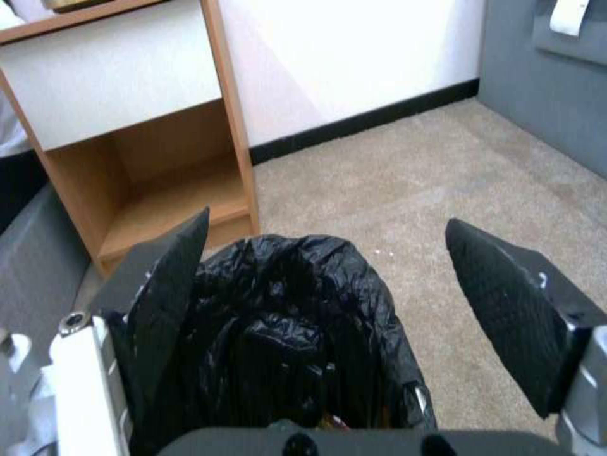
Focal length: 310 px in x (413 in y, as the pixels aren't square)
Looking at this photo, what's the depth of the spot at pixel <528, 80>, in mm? 865mm
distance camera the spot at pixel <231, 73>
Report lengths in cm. 81cm
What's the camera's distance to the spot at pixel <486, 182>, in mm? 791mm
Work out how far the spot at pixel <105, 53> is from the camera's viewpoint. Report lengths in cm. 56cm
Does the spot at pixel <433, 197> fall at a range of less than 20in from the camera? no
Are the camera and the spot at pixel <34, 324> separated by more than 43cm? yes
